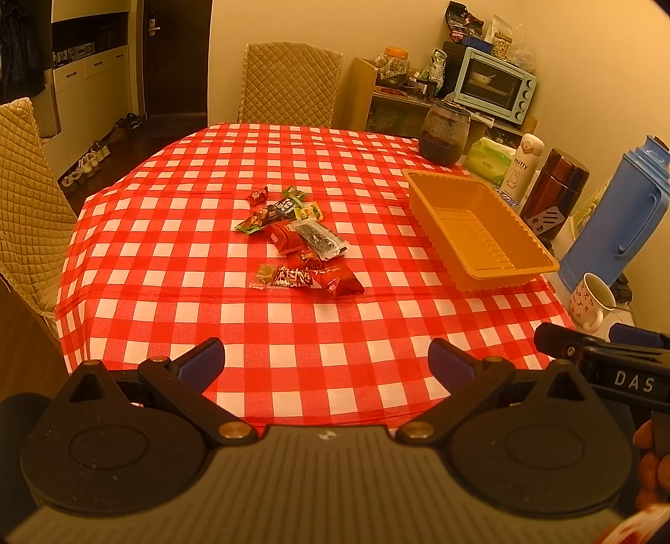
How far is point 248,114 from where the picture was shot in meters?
1.236

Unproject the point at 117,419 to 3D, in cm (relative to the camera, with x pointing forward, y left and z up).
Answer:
(5.4, 4.9, -3.6)

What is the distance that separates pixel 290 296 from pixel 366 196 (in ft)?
0.924

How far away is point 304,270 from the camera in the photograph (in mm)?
389

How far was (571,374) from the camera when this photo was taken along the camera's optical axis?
0.227 ft

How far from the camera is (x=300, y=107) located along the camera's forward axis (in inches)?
49.54

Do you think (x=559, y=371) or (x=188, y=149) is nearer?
(x=559, y=371)

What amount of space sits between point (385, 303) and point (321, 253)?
4.20 inches

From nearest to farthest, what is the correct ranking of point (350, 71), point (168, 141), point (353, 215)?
point (353, 215)
point (350, 71)
point (168, 141)

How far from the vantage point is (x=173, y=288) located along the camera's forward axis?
0.355m

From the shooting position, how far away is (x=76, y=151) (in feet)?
5.548

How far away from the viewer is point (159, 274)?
1.203 ft

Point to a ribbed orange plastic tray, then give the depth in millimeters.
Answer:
[482,276], 360 millimeters

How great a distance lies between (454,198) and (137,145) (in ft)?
8.593

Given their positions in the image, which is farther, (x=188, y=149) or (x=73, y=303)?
(x=188, y=149)

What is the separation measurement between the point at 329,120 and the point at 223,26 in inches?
28.61

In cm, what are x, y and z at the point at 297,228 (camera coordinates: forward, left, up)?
(44.7, 4.1, 5.1)

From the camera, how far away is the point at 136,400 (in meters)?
0.080
